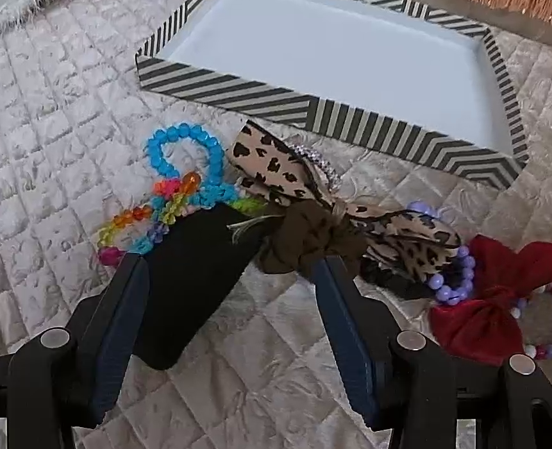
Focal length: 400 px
### In this picture, how far from the camera is point column 218, row 77? Roughly is fine. Tell me briefly.
Close to 11 in.

### In this picture, how far from the camera is point column 45, row 167? Roughly is fine. Tell me briefly.
Close to 10 in.

### In this picture, how far from the camera is point column 167, row 367? Roughly is fine. Tell me briefly.
Close to 7 in.

### In this picture, how far from the camera is point column 233, row 172? Roughly is fine. Tell me briefly.
Close to 11 in.

### In this picture, how far from the camera is point column 368, row 378? Roughly is fine. Tell me briefly.
Close to 3 in.

